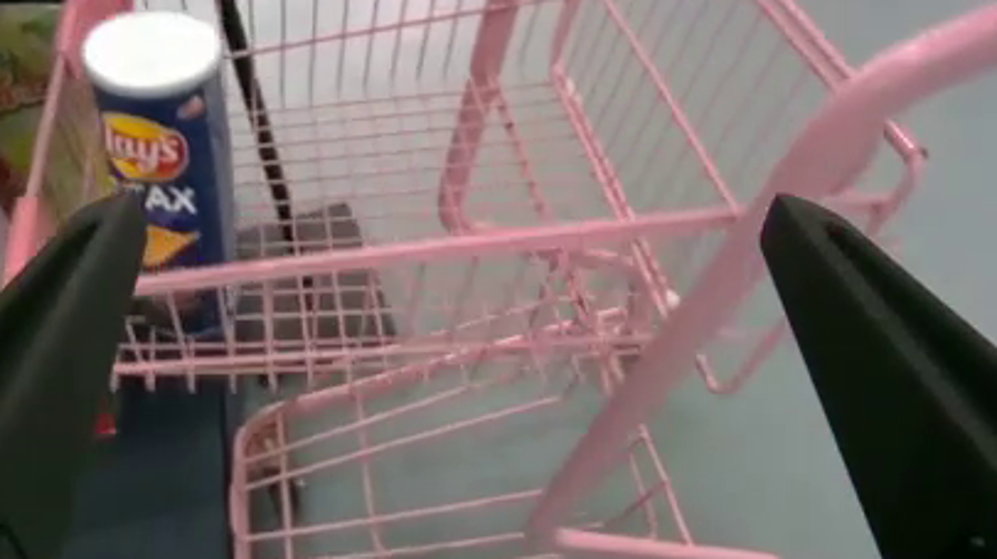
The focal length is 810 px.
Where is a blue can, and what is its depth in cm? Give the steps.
Pixel: (153, 50)
Edges: (105, 146), (227, 132)
Apparent size = √((227 − 105)² + (146 − 132)²) = 123 px
Actual size ≈ 6.3 cm
Distance from the camera = focal length × actual size / apparent size = 810 × 6.3 / 123 = 41.5 cm
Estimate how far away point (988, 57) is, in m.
0.318
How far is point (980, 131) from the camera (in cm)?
153.0
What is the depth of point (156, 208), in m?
0.449
